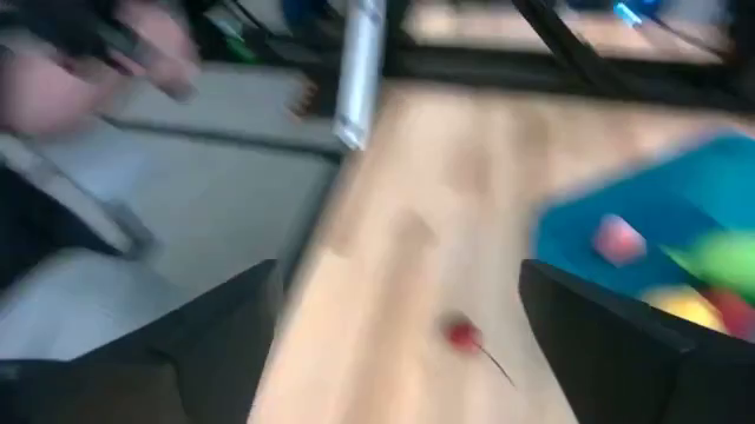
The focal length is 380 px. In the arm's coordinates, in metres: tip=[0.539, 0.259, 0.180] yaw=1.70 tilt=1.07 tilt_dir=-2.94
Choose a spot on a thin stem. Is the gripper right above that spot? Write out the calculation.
Thin stem: pixel (493, 359)
Where the gripper would land: (424, 417)
Gap right in the picture ~ 0.050 m
Gap up in the picture ~ 0.035 m
Picture right, in the arm's axes = (cos(yaw), sin(yaw)) = (cos(1.70), sin(1.70)) = (-0.129, 0.992)
Picture up, in the arm's axes = (-sin(yaw), cos(yaw)) = (-0.992, -0.129)
Move = gap right * picture right + gap up * picture up = 0.050 * (-0.129, 0.992) + 0.035 * (-0.992, -0.129) = (-0.041, 0.045) m
Goal = tip + move = (0.539, 0.259) + (-0.041, 0.045) = (0.498, 0.304) m
Distance to move = sqrt((-0.041)**2 + 0.045**2) = 0.061 m
Lined up (within 0.02 m)? 0.061 >= 0.02, so no
